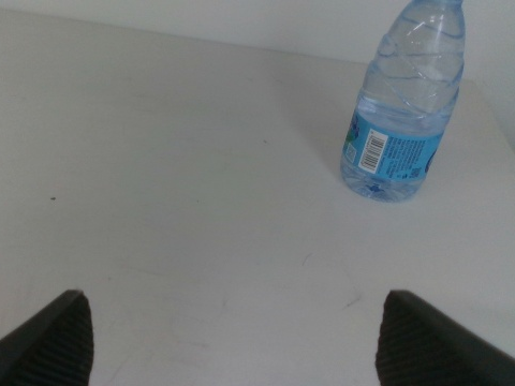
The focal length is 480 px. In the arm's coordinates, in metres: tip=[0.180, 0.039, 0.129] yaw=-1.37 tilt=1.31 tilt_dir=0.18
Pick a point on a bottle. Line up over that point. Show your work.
Bottle: pixel (410, 89)
Where the gripper would land: below the picture
Offset right in the picture ≈ 0.123 m
Offset up in the picture ≈ 0.223 m
Picture right, in the arm's axes = (cos(yaw), sin(yaw)) = (cos(-1.37), sin(-1.37)) = (0.199, -0.980)
Picture up, in the arm's axes = (-sin(yaw), cos(yaw)) = (0.980, 0.199)
Move = offset right × picture right + offset up × picture up = 0.123 × (0.199, -0.980) + 0.223 × (0.980, 0.199) = (0.243, -0.076) m
Target = tip + move = (0.180, 0.039) + (0.243, -0.076) = (0.423, -0.037) m
Length of the move = √(0.243² + (-0.076)²) = 0.255 m
Lined up before moving (within 0.02 m)? 0.255 ≥ 0.02, so no
